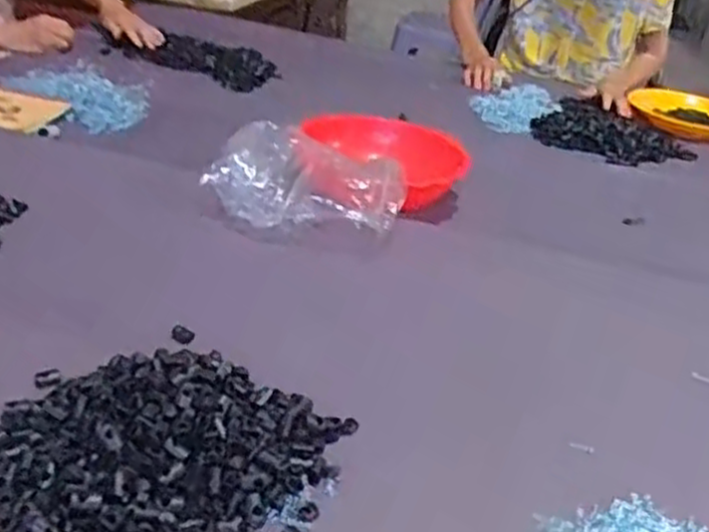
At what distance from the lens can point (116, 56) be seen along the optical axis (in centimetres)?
166.0

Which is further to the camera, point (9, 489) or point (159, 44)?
point (159, 44)

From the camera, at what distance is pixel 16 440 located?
0.600 m

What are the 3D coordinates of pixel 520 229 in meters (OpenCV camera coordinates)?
(0.237, -0.052, 1.131)

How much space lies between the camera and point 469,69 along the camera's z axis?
1805 mm

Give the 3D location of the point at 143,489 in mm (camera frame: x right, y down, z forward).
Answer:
(-149, 158, 555)

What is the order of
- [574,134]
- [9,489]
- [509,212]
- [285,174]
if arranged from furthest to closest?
[574,134]
[509,212]
[285,174]
[9,489]

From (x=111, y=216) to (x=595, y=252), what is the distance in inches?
26.10

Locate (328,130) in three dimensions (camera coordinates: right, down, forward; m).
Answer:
(-0.039, -0.201, 1.170)

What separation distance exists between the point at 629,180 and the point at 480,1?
0.929 meters

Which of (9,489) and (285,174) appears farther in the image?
(285,174)

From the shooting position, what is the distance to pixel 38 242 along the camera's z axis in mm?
911

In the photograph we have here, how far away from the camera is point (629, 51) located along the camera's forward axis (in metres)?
1.878

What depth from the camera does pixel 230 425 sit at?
61.8 centimetres

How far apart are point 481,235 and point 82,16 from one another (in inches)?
56.25

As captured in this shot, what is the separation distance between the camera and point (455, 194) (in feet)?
3.911

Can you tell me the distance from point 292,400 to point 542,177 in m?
0.777

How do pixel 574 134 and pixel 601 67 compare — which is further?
pixel 601 67

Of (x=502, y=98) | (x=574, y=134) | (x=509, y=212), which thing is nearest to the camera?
(x=509, y=212)

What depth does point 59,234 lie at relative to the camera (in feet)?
3.043

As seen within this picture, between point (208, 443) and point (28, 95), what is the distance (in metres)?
0.963

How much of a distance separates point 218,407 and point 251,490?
0.080 m

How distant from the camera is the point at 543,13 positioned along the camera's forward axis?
1.886 meters
